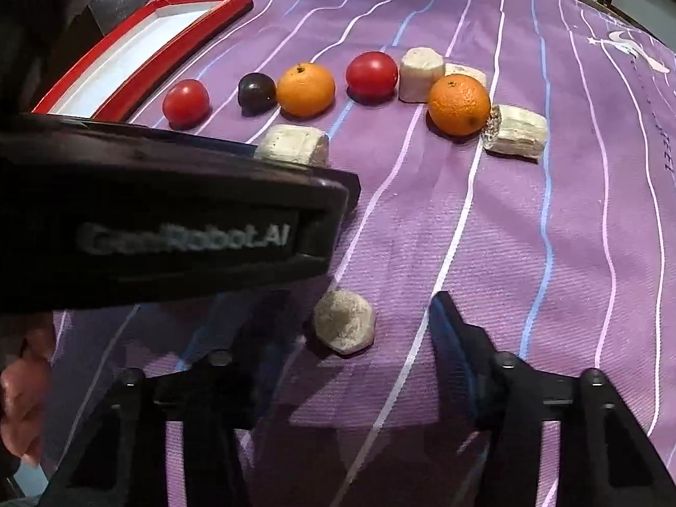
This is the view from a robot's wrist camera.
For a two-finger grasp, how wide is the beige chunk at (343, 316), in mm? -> 22 mm
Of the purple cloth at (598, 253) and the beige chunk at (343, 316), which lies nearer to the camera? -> the beige chunk
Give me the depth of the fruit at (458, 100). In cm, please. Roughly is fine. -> 15 cm
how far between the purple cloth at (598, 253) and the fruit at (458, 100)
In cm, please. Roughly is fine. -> 11 cm
